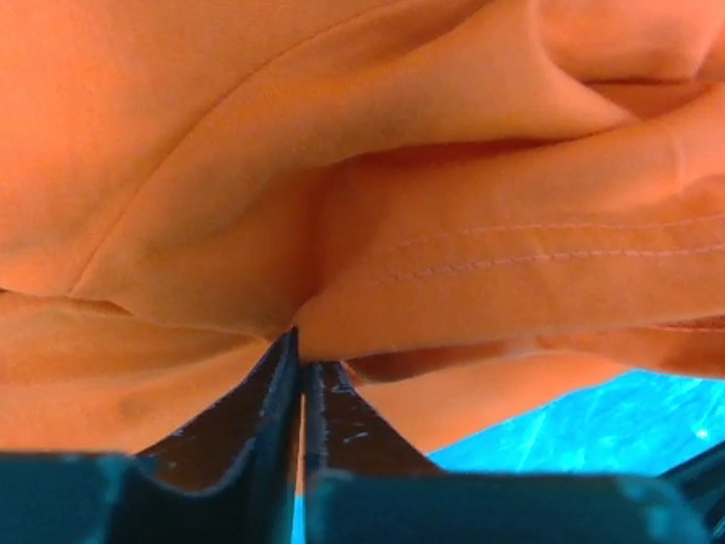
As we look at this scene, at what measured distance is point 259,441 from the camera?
0.084 meters

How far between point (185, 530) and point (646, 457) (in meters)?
0.286

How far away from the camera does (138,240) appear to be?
0.115 metres

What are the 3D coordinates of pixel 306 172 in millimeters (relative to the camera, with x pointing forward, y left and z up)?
(123, 11, 19)

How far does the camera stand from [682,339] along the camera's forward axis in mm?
137

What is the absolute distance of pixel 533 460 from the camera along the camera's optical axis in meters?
0.247

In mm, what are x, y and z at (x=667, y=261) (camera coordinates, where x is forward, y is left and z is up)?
(113, -53, 2)

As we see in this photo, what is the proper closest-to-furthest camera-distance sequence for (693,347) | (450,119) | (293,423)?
(293,423) → (450,119) → (693,347)

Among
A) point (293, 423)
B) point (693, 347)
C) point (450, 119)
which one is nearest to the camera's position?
point (293, 423)

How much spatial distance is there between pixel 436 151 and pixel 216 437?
0.231 ft

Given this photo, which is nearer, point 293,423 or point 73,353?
point 293,423

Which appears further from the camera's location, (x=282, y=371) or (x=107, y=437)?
(x=107, y=437)

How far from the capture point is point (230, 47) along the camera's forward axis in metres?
0.108

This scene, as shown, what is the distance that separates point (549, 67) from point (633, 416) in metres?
0.193

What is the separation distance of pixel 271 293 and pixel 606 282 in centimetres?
6.7

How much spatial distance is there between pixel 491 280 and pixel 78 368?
9.3 cm

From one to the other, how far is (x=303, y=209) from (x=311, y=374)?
0.035 m

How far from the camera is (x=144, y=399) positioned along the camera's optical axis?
15.1 centimetres

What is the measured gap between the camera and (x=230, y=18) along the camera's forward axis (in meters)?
0.105

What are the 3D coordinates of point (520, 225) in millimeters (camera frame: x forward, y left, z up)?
(116, -28, 8)

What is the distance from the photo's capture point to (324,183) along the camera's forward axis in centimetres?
13.0

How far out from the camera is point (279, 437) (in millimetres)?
89

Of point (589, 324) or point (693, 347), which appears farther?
point (693, 347)
